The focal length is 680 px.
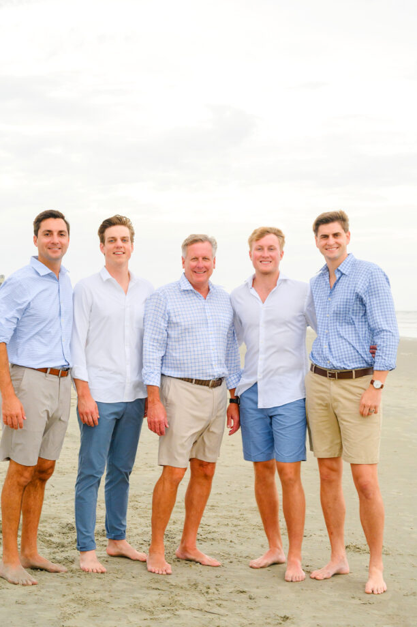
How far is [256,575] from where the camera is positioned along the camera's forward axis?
4213 millimetres

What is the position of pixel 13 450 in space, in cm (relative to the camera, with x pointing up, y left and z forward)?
(-79, 113, 393)

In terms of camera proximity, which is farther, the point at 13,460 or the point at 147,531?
the point at 147,531

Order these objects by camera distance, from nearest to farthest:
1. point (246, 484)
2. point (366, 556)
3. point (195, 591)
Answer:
point (195, 591) → point (366, 556) → point (246, 484)

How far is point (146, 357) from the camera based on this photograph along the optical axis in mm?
4217

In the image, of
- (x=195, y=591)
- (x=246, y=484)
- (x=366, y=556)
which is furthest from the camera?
(x=246, y=484)

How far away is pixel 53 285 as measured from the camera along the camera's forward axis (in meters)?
4.08

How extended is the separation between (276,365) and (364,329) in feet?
1.96

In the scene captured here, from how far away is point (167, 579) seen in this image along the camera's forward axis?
4070 millimetres

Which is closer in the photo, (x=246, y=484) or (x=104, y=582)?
(x=104, y=582)

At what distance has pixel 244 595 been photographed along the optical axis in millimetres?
3865

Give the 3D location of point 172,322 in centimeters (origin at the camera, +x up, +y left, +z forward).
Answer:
(-6, 22, 428)

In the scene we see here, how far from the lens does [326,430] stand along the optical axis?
424cm

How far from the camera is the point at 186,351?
430 cm

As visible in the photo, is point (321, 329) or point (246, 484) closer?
point (321, 329)

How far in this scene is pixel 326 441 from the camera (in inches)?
167

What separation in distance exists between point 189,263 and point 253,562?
77.2 inches

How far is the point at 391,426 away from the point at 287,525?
548cm

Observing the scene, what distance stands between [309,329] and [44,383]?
2639 centimetres

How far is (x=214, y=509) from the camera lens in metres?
5.62

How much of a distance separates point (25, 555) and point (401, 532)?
2.77 meters

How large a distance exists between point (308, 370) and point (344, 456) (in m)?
0.60

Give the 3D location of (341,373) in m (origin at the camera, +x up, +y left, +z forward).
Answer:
(-0.36, -0.81, 4.14)
